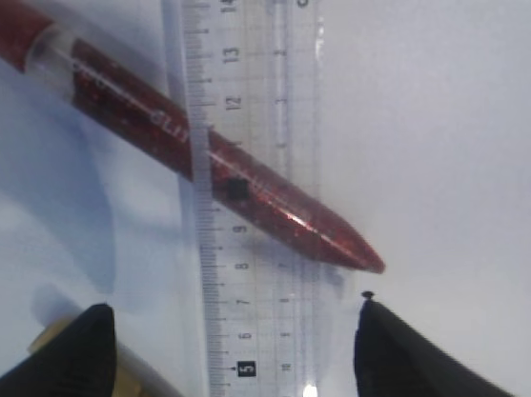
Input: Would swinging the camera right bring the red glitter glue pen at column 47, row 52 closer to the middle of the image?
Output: No.
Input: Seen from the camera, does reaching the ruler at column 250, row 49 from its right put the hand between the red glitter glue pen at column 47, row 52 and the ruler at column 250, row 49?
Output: No.
